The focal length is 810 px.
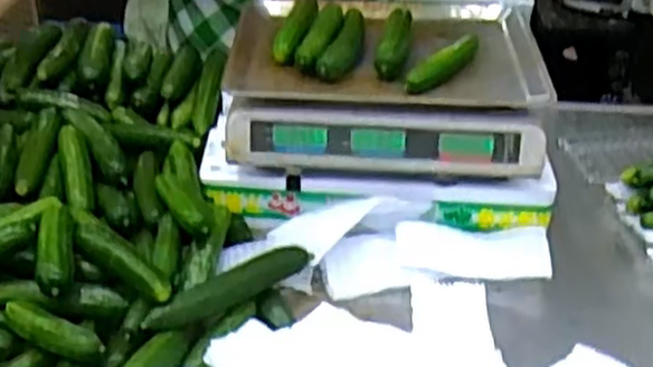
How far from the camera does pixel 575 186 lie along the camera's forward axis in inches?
38.94

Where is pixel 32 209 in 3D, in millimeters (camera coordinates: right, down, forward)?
(-286, 26, 797)

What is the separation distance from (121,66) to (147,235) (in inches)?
10.95

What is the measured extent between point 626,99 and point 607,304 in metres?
1.128

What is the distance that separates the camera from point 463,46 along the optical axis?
87.4 centimetres

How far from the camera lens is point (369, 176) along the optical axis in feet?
2.884

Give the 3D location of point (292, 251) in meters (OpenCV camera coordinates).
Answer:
(-0.033, 0.066, 0.801)

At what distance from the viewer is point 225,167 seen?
0.888 meters

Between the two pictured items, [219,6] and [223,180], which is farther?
[219,6]

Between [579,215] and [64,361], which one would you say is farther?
[579,215]

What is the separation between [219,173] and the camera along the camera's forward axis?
0.885m

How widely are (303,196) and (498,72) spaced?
253 mm

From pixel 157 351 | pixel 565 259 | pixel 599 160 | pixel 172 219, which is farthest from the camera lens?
pixel 599 160

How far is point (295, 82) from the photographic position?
858mm

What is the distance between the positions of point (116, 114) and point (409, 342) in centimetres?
47.0

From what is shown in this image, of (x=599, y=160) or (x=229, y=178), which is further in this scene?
(x=599, y=160)

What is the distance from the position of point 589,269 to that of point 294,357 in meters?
0.376

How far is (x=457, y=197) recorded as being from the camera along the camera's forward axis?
889mm

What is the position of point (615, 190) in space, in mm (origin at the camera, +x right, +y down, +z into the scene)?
(345, 9, 966)

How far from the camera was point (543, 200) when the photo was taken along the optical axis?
2.934 feet

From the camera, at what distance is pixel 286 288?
32.28 inches

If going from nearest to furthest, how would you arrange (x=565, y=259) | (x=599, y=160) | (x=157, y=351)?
(x=157, y=351) < (x=565, y=259) < (x=599, y=160)

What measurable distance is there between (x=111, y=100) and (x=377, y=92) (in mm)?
364
